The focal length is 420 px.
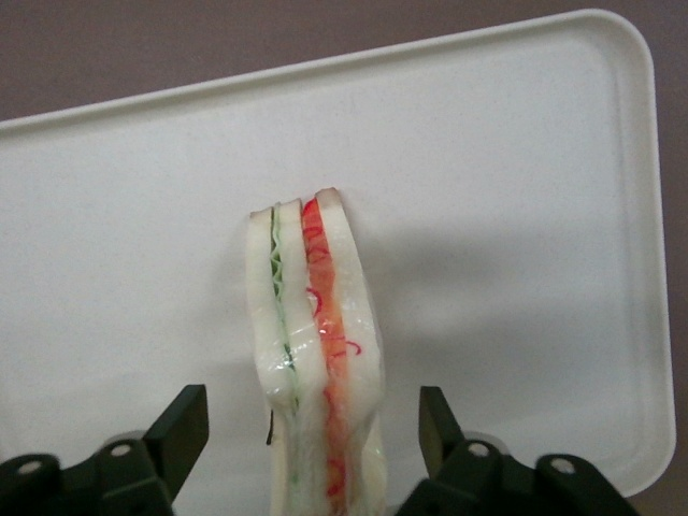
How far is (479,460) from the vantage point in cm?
10.3

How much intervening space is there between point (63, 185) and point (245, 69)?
10.7cm

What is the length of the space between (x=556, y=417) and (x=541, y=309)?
0.220 feet

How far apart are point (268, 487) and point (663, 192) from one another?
0.276 metres

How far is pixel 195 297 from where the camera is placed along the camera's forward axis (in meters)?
0.218

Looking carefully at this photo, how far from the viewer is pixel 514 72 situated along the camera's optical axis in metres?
0.210

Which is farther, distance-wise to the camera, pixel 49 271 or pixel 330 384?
pixel 49 271

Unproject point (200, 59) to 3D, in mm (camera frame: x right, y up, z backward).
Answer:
(-71, 99, -201)

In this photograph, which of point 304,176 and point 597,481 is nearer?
point 597,481

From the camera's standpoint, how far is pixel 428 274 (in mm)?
223

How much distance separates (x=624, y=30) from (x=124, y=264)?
0.911ft

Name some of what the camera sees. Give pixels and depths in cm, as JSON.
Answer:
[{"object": "tray", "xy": [517, 214], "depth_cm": 22.1}, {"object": "sandwich", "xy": [316, 345], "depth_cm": 15.6}, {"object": "bread", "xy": [310, 407], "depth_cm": 14.7}]

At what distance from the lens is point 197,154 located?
0.207 metres

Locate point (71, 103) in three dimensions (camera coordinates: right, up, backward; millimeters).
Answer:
(-134, 78, -201)

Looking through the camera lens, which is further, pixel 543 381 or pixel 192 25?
pixel 543 381

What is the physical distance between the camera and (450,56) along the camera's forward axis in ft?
0.679

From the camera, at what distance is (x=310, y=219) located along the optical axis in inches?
7.65

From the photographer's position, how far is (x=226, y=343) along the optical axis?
223 mm
